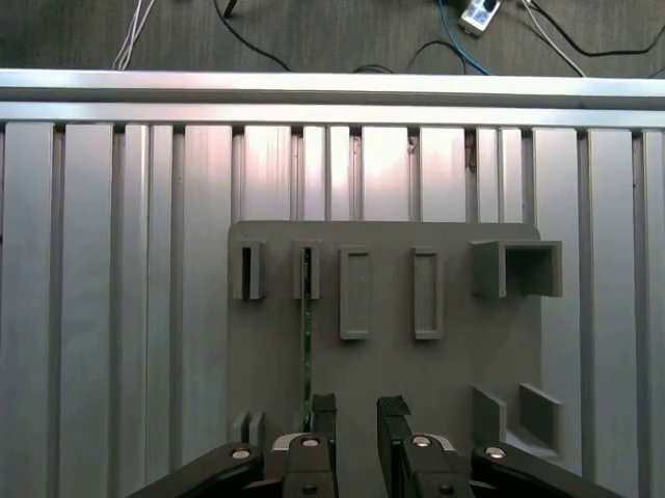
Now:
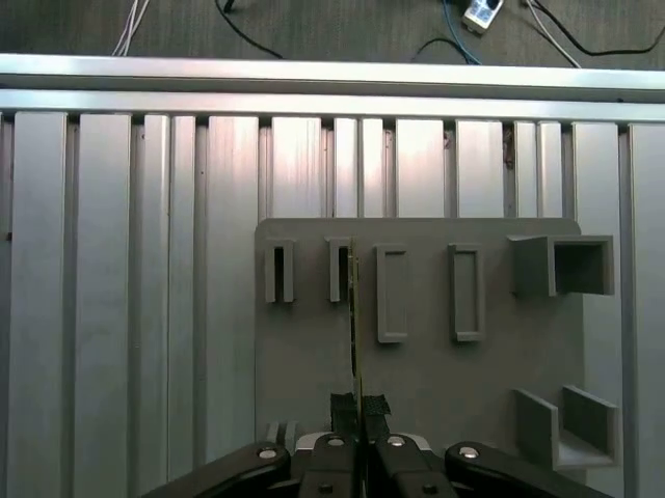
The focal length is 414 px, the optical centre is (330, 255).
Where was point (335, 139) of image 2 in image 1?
[304, 146]
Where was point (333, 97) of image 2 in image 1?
[302, 106]
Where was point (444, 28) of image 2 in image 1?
[441, 31]
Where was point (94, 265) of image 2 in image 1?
[78, 265]
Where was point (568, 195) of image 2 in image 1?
[529, 198]
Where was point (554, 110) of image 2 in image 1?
[515, 117]
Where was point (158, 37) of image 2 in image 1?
[160, 43]
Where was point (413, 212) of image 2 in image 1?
[378, 214]
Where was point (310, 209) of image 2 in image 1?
[279, 211]
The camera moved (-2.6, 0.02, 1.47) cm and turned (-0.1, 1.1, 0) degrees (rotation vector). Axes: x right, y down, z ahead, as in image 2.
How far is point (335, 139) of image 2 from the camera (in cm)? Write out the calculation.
In image 1: (304, 146)
Lens distortion: small
With the camera's turn undone = (304, 146) rotated by (0.1, -1.1, 0) degrees = (296, 145)
Parallax in x = 296 − 335 = -39 px
Pixels from centre = 296 − 330 = -34 px
Depth = (focal length × move right − pixels from centre × move ahead) / parallax = (414 × (-2.6) − (-34) × 1.47) / (-39) = (-1076.4 − (-49.98)) / (-39) = -1026.42 / (-39) = 26.3 cm
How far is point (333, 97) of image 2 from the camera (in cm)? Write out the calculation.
In image 1: (302, 106)
Lens distortion: small
With the camera's turn undone = (302, 106) rotated by (0.1, -1.1, 0) degrees = (294, 105)
Parallax in x = 294 − 333 = -39 px
Pixels from centre = 294 − 330 = -36 px
Depth = (focal length × move right − pixels from centre × move ahead) / parallax = (414 × (-2.6) − (-36) × 1.47) / (-39) = (-1076.4 − (-52.92)) / (-39) = -1023.48 / (-39) = 26.2 cm
